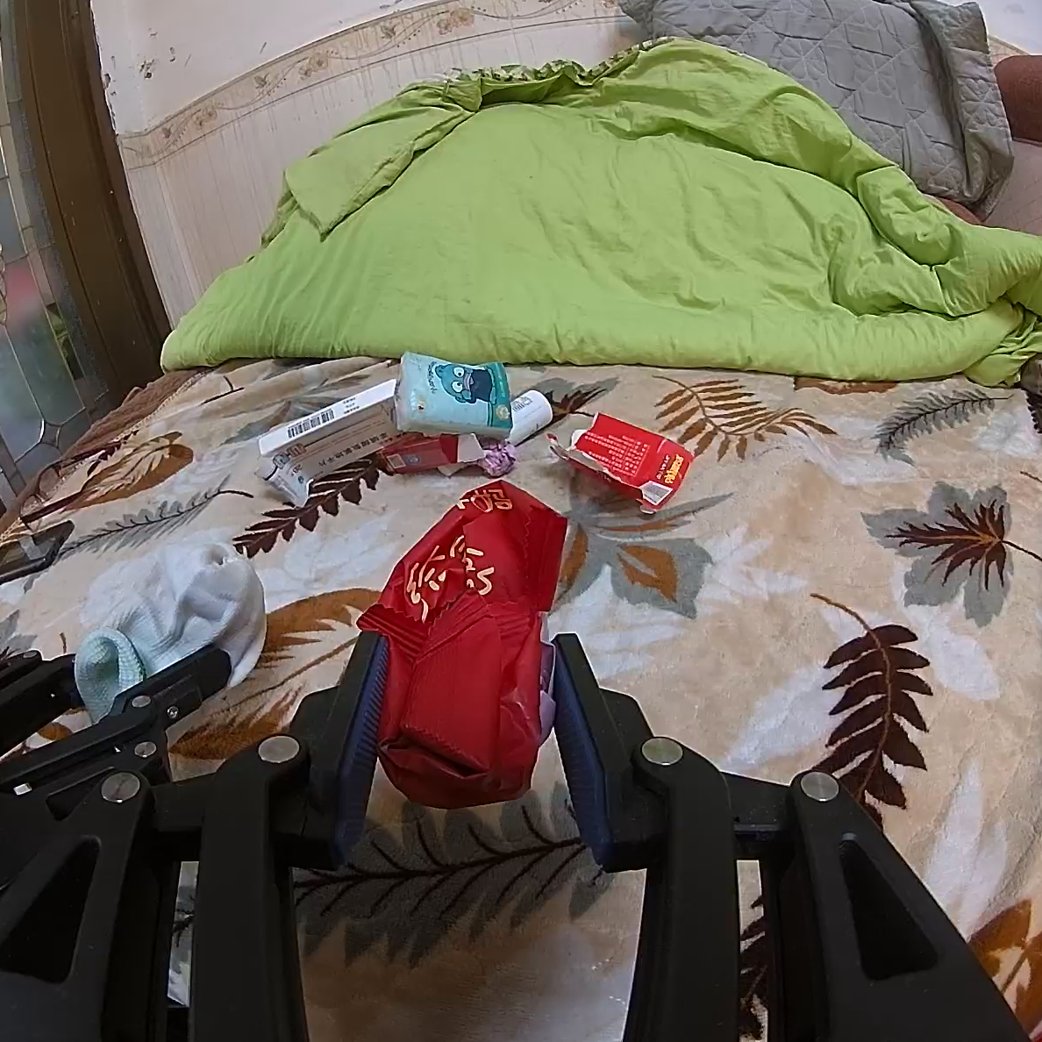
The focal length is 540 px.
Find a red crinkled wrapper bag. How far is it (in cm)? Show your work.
Location: (461, 608)
Edge pixels: (384, 635), (542, 653)
Size in pixels = √((542 − 384)² + (653 − 635)²) = 159 px
Physical size ≈ 3.4 cm
Depth = focal length × physical size / size in pixels = 540 × 3.4 / 159 = 11.5 cm
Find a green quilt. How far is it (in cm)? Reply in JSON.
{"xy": [671, 204], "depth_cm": 52.9}
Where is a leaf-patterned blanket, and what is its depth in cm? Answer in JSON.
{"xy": [914, 592], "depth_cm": 21.3}
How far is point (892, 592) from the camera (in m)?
0.218
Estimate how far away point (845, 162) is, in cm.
44.0
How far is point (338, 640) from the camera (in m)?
0.272
